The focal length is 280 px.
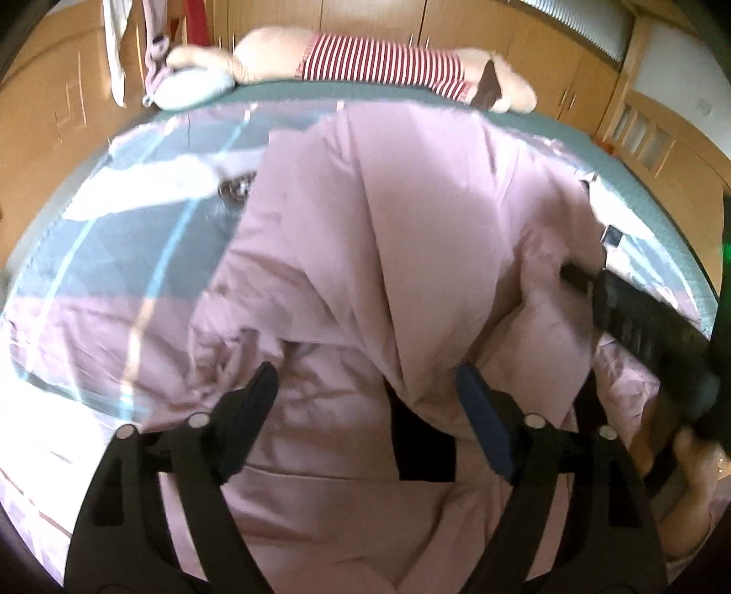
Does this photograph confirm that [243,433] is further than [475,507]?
No

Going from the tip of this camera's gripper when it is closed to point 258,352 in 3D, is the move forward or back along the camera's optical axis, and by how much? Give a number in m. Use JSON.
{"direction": "forward", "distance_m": 0.032}

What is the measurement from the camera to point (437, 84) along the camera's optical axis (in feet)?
2.258

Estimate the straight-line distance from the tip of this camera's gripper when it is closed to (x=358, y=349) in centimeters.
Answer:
5.6

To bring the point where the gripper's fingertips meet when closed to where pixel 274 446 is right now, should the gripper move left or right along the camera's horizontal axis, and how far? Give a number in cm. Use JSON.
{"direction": "left", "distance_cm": 4.7}

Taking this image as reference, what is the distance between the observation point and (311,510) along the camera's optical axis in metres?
0.103

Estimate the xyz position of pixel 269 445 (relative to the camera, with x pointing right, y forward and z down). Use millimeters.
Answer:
(-50, 124, 80)

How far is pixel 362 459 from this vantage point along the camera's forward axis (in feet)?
0.433

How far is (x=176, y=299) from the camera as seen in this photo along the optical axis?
217 mm

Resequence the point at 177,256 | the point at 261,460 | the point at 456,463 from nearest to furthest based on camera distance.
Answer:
the point at 261,460, the point at 456,463, the point at 177,256

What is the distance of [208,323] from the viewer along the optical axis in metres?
0.166

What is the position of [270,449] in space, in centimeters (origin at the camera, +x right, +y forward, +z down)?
(-4.9, 12.3, 8.1)

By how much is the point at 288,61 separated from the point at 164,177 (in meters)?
0.595

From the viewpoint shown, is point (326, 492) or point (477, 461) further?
point (477, 461)

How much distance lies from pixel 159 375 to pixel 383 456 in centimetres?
18.1

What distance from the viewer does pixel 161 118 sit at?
1.642 feet

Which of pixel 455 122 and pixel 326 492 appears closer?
pixel 326 492

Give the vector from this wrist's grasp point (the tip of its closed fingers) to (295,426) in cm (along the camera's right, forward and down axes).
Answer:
(-3.8, 0.7, 3.8)

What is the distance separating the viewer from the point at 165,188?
0.313 metres

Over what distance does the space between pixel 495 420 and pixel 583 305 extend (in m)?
0.123

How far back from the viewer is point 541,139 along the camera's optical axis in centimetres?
61.0

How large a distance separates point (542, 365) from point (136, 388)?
29.3 centimetres

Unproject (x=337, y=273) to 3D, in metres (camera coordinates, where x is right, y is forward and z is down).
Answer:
(-0.016, 0.163, -0.010)

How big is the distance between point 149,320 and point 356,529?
0.234m

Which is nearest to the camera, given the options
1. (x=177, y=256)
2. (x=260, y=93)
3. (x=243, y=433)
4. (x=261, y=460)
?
(x=243, y=433)

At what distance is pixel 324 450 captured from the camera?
0.131 metres

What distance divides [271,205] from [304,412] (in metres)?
0.158
